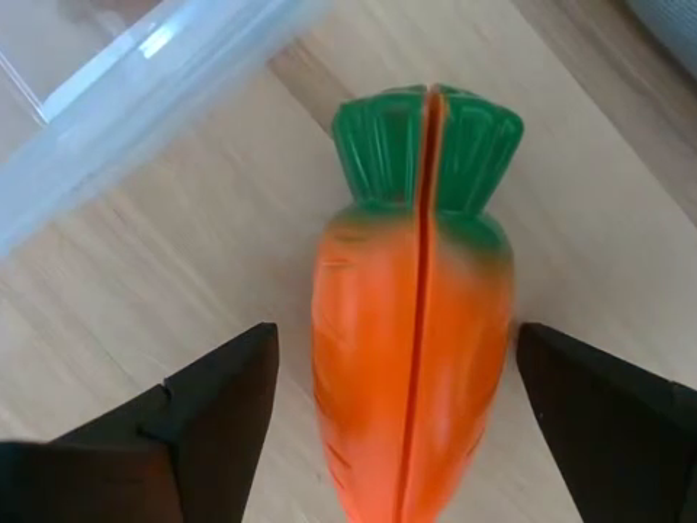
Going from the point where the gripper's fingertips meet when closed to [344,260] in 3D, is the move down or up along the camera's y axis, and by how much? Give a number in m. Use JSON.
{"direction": "up", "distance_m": 0.020}

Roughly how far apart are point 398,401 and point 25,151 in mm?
113

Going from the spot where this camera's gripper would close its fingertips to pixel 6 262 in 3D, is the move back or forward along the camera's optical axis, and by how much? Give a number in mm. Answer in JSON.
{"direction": "forward", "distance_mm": 19}

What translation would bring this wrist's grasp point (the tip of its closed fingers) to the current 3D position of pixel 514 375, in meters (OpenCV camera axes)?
(0.028, 0.008, 0.006)

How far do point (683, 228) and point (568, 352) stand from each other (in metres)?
0.046

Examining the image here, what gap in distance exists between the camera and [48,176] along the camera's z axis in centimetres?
12.2

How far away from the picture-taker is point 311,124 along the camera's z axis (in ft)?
0.363

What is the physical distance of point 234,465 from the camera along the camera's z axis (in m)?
0.081

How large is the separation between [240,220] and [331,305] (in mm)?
39

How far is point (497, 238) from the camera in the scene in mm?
90

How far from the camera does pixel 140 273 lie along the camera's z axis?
0.405ft

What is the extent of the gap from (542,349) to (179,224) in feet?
0.295

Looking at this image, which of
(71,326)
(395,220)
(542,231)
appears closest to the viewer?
(395,220)

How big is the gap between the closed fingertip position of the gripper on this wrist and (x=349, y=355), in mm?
23

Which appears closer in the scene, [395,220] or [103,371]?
[395,220]

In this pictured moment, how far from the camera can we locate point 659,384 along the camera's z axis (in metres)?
0.073

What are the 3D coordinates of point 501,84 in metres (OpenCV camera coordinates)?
(0.034, -0.039, 0.103)

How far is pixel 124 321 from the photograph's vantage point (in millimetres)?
127

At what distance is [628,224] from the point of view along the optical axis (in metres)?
0.106

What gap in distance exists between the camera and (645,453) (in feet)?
0.216

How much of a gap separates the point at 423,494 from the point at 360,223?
0.186 feet

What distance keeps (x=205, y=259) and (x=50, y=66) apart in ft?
0.201

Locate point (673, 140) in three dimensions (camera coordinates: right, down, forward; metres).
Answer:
(0.071, -0.027, 0.100)

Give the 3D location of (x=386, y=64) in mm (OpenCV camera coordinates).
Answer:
(9, -45, 106)

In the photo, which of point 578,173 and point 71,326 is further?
point 71,326

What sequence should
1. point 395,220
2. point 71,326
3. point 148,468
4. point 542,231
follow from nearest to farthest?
point 148,468
point 395,220
point 542,231
point 71,326

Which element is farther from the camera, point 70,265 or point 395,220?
point 70,265
